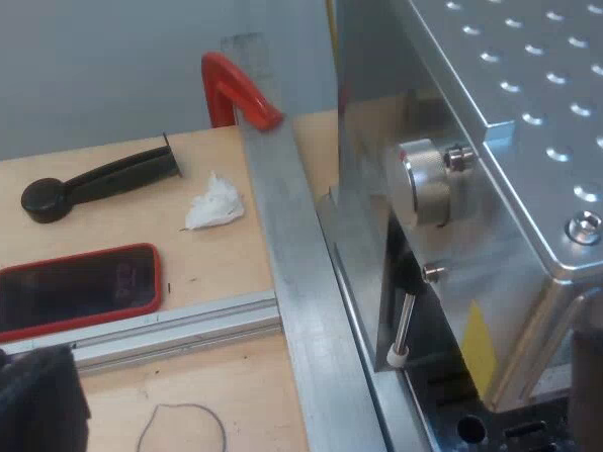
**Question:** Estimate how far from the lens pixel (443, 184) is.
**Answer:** 24.2 cm

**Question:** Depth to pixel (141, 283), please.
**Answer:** 55.3 cm

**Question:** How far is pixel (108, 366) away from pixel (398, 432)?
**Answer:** 24.3 cm

